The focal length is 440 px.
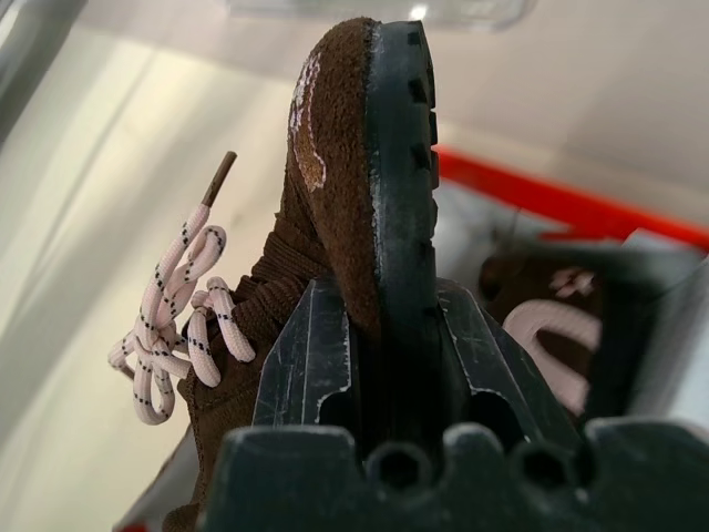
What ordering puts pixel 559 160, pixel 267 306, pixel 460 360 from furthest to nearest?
pixel 559 160, pixel 267 306, pixel 460 360

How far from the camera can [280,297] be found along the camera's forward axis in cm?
11.0

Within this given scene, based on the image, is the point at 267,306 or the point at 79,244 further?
the point at 79,244

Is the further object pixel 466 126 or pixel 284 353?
pixel 466 126

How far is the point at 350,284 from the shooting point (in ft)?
0.236

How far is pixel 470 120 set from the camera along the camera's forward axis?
0.249 m

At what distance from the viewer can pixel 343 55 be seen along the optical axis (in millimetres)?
78

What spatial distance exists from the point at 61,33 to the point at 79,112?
118 millimetres

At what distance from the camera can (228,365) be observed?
11.2 centimetres

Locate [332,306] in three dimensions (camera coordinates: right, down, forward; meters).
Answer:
(-0.003, 0.007, 0.074)

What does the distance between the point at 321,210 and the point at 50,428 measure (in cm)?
32.1

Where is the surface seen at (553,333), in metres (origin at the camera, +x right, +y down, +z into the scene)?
(0.076, 0.025, 0.161)

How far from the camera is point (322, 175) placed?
2.96 inches

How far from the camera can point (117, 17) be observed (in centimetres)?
41.5

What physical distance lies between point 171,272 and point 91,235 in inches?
10.58

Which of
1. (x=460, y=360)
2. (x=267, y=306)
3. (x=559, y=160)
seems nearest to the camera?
(x=460, y=360)

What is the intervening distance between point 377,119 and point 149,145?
325 mm

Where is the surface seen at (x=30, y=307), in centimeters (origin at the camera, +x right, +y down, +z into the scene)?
(-25.0, 3.4, 33.9)

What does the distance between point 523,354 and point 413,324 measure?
0.057 feet

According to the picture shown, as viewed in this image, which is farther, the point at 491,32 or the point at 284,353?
the point at 491,32

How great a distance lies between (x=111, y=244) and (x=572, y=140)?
0.316 meters

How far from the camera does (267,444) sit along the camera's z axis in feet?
0.185

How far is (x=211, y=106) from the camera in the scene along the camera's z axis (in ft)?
1.089
